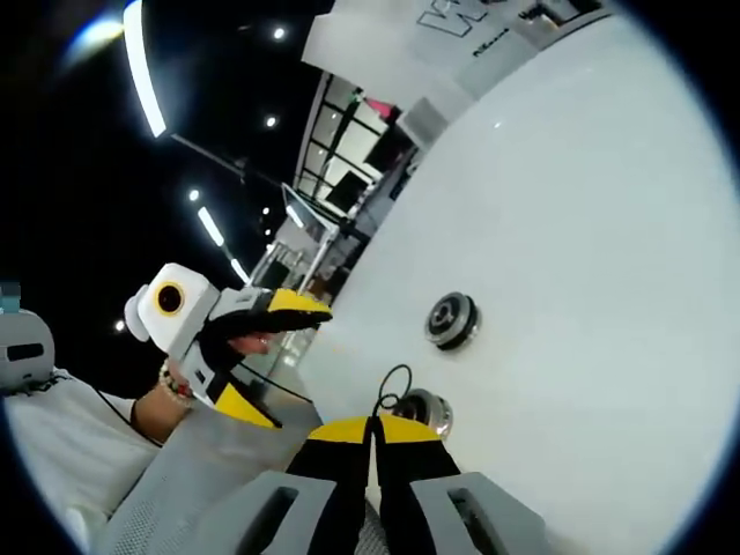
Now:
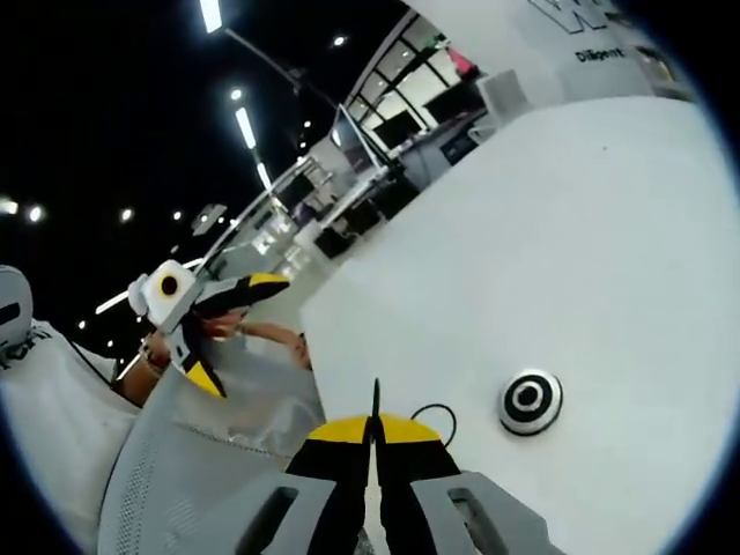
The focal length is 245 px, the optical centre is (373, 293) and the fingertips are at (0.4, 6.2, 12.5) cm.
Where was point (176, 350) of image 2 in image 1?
[196, 377]
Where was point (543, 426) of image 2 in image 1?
[460, 331]
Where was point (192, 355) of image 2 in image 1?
[218, 378]
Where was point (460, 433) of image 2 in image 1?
[414, 379]
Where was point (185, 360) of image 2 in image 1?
[210, 385]
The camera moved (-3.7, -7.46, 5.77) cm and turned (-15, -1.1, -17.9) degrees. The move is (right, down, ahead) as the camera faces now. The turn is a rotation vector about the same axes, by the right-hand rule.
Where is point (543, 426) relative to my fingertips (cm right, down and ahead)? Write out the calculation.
Same point in image 1: (460, 331)
Lens distortion: too large to triangulate
Depth ≈ 9.8 cm
Right of the camera ≈ 9.6 cm
Down from the camera ≈ 7.5 cm
Offset = (right, down, depth) - fingertips = (9.6, 7.5, 9.8) - (0.4, 6.2, 12.5) = (9.2, 1.3, -2.7) cm
Would the fingertips close on that exact spot? no
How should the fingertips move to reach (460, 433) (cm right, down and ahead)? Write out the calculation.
Same point in image 1: (414, 379)
Lens distortion: too large to triangulate
Depth ≈ 14.5 cm
Right of the camera ≈ 6.2 cm
Down from the camera ≈ 9.9 cm
Offset = (right, down, depth) - fingertips = (6.2, 9.9, 14.5) - (0.4, 6.2, 12.5) = (5.8, 3.7, 2.0) cm
Would the fingertips close on that exact spot? no
